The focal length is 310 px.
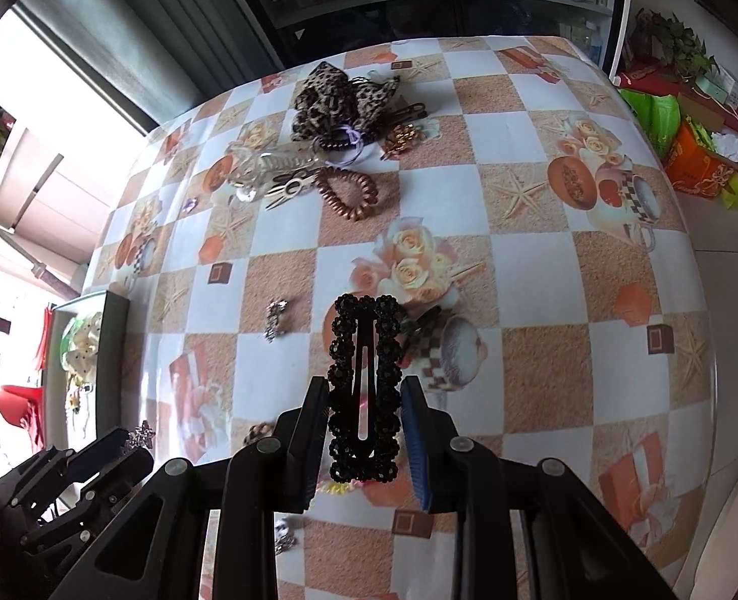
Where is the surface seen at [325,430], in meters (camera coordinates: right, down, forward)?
(-0.015, 0.045, 0.099)

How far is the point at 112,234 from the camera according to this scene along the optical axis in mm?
343

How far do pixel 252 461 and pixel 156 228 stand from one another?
1.166ft

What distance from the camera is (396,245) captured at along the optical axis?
0.218 m

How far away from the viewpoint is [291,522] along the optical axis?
0.569ft

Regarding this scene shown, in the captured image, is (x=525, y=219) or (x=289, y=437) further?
(x=525, y=219)

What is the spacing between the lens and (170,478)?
58mm

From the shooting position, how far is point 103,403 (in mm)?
222

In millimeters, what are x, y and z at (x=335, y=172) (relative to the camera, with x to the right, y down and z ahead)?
(-27, -106, 242)

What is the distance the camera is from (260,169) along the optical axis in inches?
10.08

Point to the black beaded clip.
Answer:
(365, 388)

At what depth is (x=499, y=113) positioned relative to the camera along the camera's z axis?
0.231 metres

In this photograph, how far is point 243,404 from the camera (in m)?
0.210

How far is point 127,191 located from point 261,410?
0.436m

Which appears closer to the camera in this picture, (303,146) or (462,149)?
(462,149)

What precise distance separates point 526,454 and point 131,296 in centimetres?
40.6

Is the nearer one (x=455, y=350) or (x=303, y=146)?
(x=455, y=350)

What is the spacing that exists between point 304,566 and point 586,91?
0.502 meters
